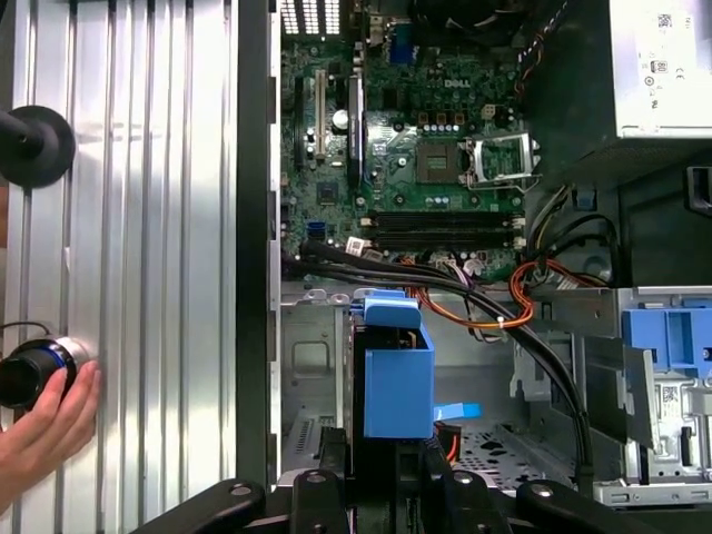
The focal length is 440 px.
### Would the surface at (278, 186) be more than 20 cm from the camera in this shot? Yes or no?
Yes

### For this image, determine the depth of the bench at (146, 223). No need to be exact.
Approx. 44 cm

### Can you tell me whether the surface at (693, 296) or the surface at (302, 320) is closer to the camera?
The surface at (693, 296)

